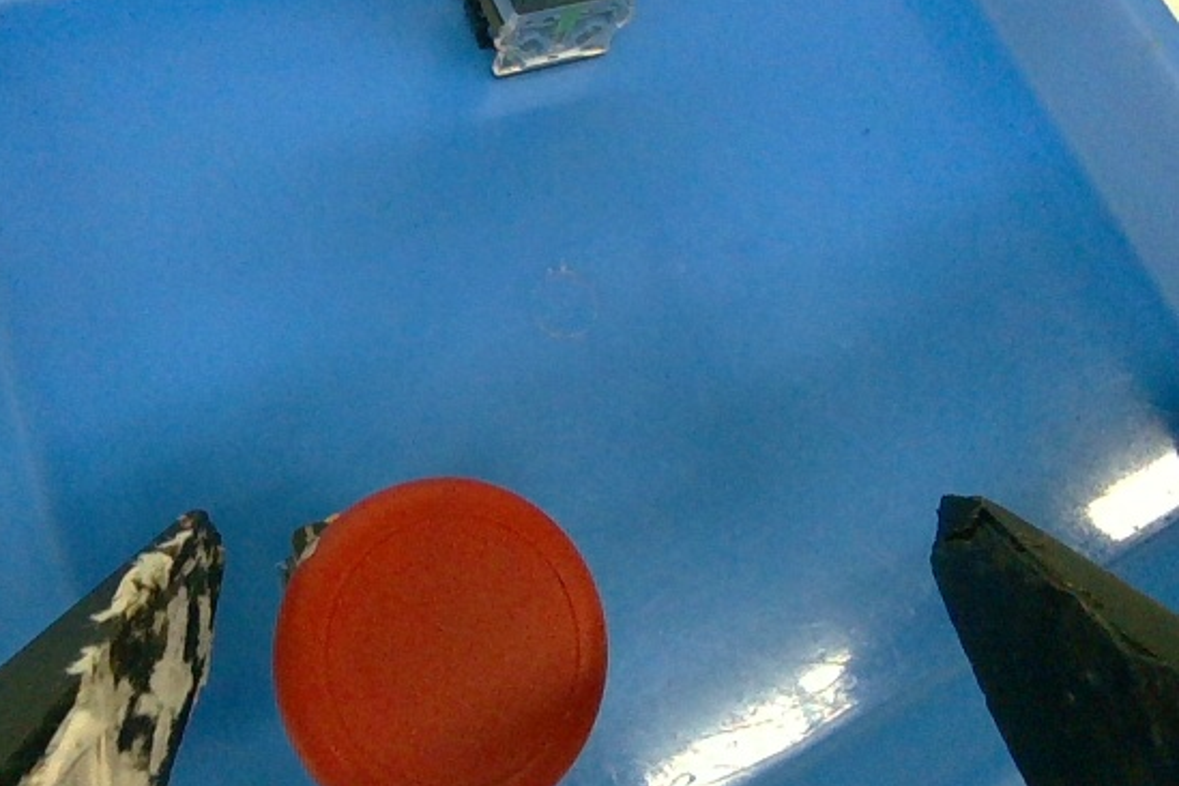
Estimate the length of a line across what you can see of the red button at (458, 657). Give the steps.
Real span ≈ 3.7 cm
Edges: (273, 657), (608, 657)
Span in the image = 608 − 273 = 335 px
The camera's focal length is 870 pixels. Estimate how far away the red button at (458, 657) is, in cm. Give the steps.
Depth = focal length × real span / span in the image = 870 × 3.7 / 335 = 9.6 cm
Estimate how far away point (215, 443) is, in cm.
16.8
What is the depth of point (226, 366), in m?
0.17
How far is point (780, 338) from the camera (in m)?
0.21
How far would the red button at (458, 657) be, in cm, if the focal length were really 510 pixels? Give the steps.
Depth = focal length × real span / span in the image = 510 × 3.7 / 335 = 5.6 cm
